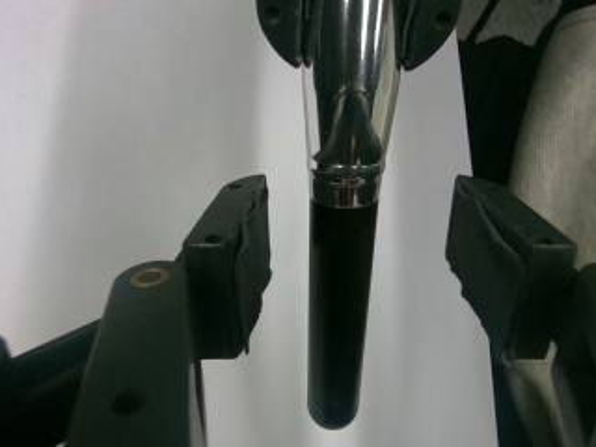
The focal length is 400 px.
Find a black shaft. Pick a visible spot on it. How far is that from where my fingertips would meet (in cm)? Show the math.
Where the fingertips would meet: at (368, 246), depth ≈ 11.2 cm
Black shaft: at (341, 228), depth ≈ 8.5 cm
Ahead = object depth - fingertip depth = 8.5 - 11.2 = -2.7 cm
Right of the fingertips ≈ -0.8 cm
Down from the fingertips ≈ -0.5 cm
Distance = √(ahead² + right² + down²) = √((-2.7)² + (-0.8)² + (-0.5)²) = 2.9 cm
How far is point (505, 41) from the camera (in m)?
0.34
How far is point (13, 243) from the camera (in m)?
0.18
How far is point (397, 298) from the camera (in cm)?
19.1
